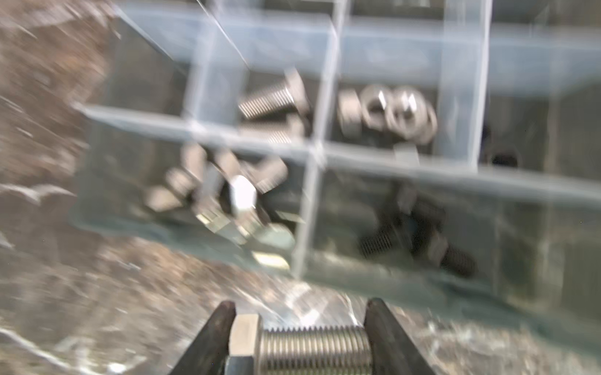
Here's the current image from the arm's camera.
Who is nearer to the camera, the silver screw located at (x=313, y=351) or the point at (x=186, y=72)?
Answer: silver screw located at (x=313, y=351)
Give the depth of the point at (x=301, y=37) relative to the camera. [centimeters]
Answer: 14.1
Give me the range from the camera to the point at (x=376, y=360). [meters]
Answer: 0.080
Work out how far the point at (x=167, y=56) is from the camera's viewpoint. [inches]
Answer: 8.1
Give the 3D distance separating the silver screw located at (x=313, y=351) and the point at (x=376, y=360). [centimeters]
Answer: 2.0
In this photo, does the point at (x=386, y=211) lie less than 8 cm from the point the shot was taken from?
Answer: No
